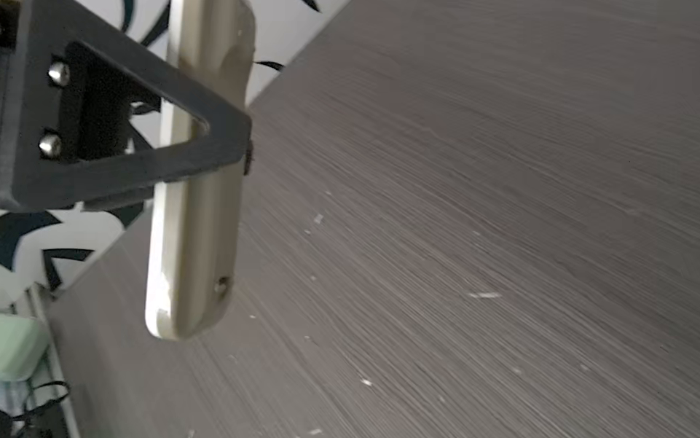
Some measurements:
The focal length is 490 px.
Prompt: Can you estimate how far pixel <584, 72> is from pixel <344, 148>?
A. 41.6 cm
B. 24.2 cm
C. 71.3 cm
D. 122.2 cm
Response: B

Prompt: Of pixel <542, 231> and pixel <344, 148>, which has the smaller depth?
A. pixel <542, 231>
B. pixel <344, 148>
Response: A

Prompt: Can you estimate how far pixel <283, 44> is from pixel <542, 231>?
A. 50.5 cm
B. 31.0 cm
Response: A

Prompt: Pixel <496, 198> is how far from the camera?
A. 13.7 cm
B. 46.5 cm
C. 25.2 cm
Response: B

Prompt: Depth to pixel <283, 44>, please.
A. 77.0 cm
B. 19.8 cm
C. 10.0 cm
D. 39.0 cm
Response: A

